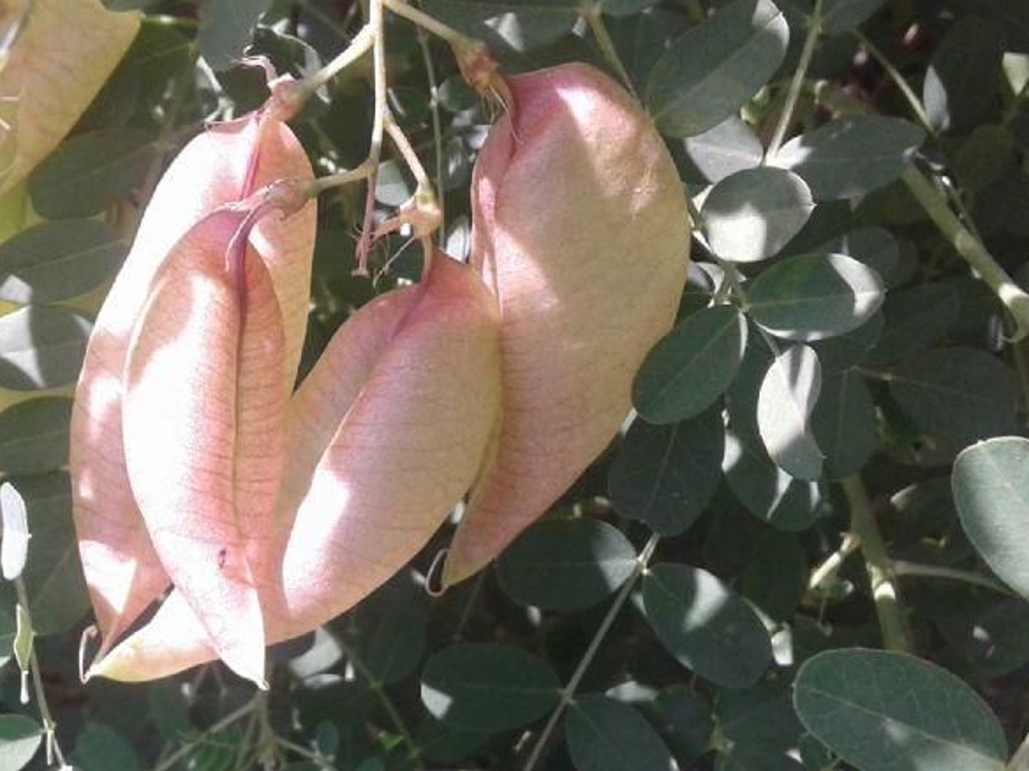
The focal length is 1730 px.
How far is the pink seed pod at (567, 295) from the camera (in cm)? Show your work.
Edges: (541, 69), (501, 554)
True size ≈ 5.5 cm
Size in the image = √((541 - 501)² + (554 - 69)²) = 487 px
Depth = focal length × true size / size in the image = 1730 × 5.5 / 487 = 19.5 cm
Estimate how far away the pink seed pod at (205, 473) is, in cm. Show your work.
Edges: (258, 205), (220, 658)
True size ≈ 4.8 cm
Size in the image = √((258 - 220)² + (658 - 205)²) = 455 px
Depth = focal length × true size / size in the image = 1730 × 4.8 / 455 = 18.3 cm
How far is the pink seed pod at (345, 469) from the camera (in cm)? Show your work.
Edges: (453, 258), (142, 681)
True size ≈ 5.7 cm
Size in the image = √((453 - 142)² + (681 - 258)²) = 525 px
Depth = focal length × true size / size in the image = 1730 × 5.7 / 525 = 18.8 cm
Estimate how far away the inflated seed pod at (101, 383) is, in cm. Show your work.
Edges: (299, 139), (90, 602)
True size ≈ 5.8 cm
Size in the image = √((299 - 90)² + (602 - 139)²) = 508 px
Depth = focal length × true size / size in the image = 1730 × 5.8 / 508 = 19.8 cm
